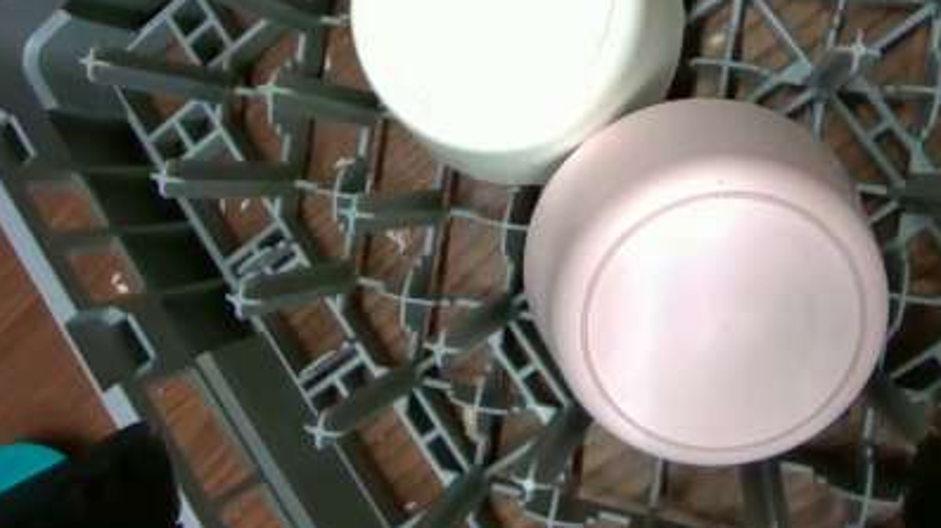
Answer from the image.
Say how far the tool tip is from the grey dish rack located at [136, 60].
A. 0.266 meters
B. 0.174 meters
A
Which direction and how far sideways to align the fingertips with the cup located at [705, 282]?
A. 0.046 meters to the right
B. 0.046 meters to the left
A
How deep is the cup located at [705, 282] relative to the fingertips, in the gripper's pointing direction?
A. 0.060 meters
B. 0.115 meters
C. 0.032 meters
B
